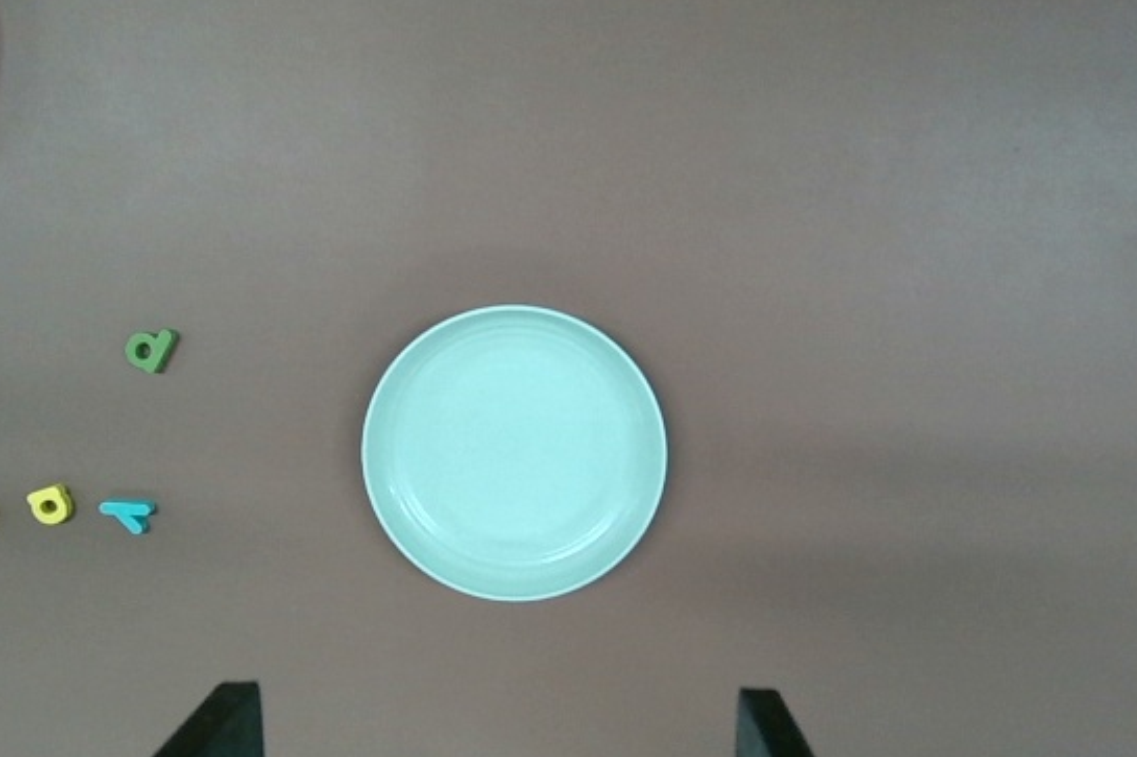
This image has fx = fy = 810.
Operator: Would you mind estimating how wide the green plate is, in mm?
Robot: 199 mm
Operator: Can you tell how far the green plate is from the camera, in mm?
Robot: 546 mm
